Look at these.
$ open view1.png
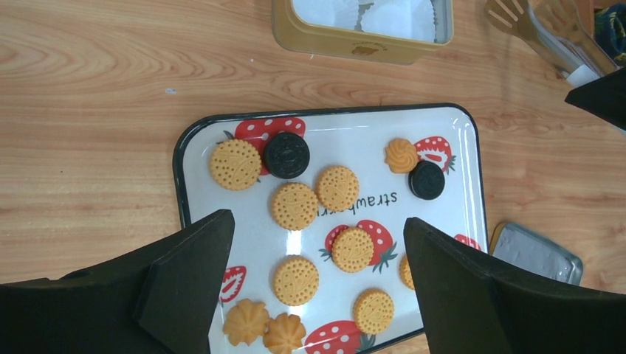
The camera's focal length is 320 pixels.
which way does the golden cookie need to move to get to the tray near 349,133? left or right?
Right.

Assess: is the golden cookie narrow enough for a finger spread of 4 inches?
Yes.

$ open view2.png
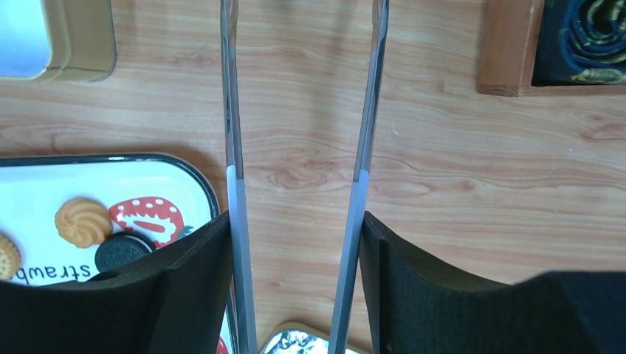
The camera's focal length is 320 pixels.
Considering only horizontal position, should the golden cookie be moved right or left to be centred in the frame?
Right.

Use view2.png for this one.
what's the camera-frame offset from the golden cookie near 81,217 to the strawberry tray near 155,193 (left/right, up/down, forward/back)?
2.2 inches to the right; 0.7 inches up; 0.2 inches forward.

